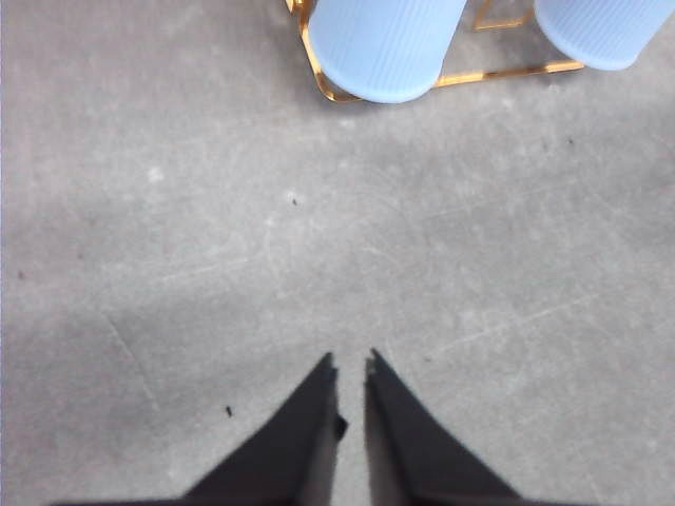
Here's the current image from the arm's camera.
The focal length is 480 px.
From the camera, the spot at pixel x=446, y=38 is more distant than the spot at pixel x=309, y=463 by nineteen centimetres.
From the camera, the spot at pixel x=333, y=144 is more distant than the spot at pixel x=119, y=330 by seven centimetres.
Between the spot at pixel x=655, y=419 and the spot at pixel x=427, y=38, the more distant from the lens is the spot at pixel x=655, y=419.
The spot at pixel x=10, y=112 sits twenty-seven centimetres from the camera.
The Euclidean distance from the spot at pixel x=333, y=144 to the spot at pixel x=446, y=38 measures nine centimetres.
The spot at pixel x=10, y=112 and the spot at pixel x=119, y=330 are fourteen centimetres apart.
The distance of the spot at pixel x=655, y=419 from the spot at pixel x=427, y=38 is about twenty-six centimetres.
